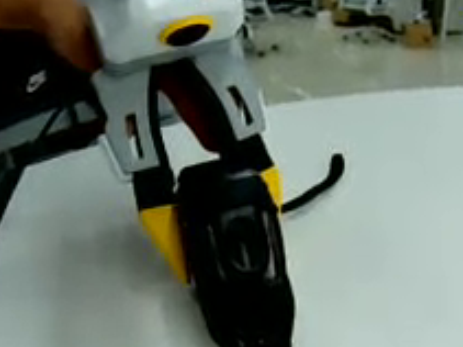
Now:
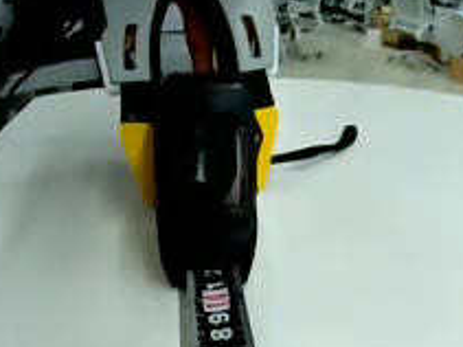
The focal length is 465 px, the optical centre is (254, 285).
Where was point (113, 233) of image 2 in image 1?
[150, 309]
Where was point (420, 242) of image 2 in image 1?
[423, 263]
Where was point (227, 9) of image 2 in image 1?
[212, 82]
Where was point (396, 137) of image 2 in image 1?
[379, 152]
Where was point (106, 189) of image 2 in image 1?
[128, 260]
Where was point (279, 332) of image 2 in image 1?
out of view
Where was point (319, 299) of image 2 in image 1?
[348, 340]
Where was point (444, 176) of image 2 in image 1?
[431, 186]
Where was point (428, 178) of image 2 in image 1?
[418, 192]
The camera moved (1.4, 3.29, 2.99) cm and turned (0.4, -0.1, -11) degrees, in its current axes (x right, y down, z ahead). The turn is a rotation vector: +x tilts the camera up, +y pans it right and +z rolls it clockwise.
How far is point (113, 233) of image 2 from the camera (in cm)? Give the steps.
Same point in image 1: (150, 309)
Lens distortion: too large to triangulate
Estimated depth ≈ 24.8 cm
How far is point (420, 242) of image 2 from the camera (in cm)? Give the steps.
Same point in image 1: (423, 263)
Lens distortion: too large to triangulate
Estimated depth ≈ 24.9 cm
